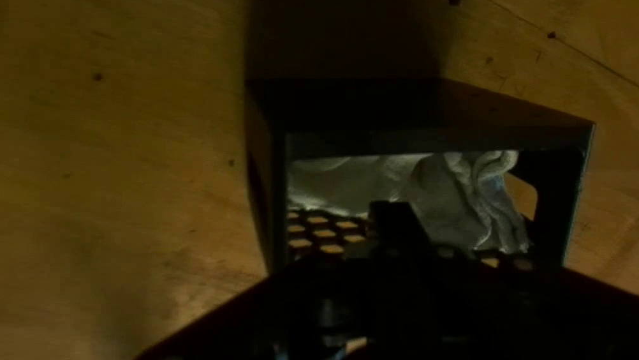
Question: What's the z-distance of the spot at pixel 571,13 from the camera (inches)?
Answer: 12.4 inches

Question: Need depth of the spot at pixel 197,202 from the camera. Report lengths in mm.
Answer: 309 millimetres

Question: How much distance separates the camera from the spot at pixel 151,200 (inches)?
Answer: 11.9 inches

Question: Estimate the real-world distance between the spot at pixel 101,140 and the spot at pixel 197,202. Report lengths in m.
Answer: 0.070 metres

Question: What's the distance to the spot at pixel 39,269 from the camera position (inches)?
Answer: 11.9 inches

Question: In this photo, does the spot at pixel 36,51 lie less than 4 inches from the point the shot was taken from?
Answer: no

